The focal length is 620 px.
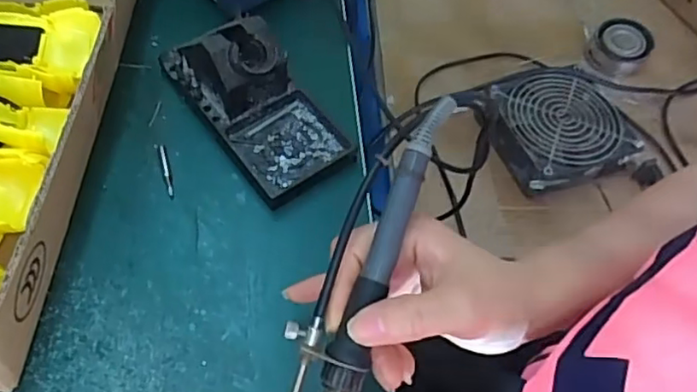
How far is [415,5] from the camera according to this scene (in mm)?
783

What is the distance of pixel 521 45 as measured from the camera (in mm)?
799

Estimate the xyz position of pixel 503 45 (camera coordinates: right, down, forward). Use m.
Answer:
(0.189, -0.187, 0.797)

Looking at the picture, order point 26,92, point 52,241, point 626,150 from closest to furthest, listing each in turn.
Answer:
point 52,241 < point 26,92 < point 626,150

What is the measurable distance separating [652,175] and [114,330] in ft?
1.827

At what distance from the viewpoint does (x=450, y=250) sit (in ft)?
1.005

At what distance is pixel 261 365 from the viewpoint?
1.219 feet

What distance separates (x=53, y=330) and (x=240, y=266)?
123 millimetres

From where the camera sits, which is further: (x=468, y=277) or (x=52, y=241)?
(x=52, y=241)

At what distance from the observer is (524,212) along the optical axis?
66.0 centimetres

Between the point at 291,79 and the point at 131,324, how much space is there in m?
0.211

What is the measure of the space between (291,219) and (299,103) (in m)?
0.094

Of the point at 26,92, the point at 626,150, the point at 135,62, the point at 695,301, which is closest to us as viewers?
the point at 695,301

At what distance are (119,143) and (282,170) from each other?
12.3cm

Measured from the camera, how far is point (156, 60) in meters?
0.486

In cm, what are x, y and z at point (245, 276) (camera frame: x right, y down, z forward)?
(-6.7, 5.2, 39.9)

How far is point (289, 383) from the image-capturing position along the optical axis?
0.367 metres

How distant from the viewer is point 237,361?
37.2cm

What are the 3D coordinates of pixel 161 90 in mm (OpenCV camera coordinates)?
(-148, -84, 474)

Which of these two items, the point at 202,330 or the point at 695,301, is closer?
the point at 695,301

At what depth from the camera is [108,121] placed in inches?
17.63

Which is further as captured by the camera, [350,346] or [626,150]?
[626,150]

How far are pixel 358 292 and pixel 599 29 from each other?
2.021 ft
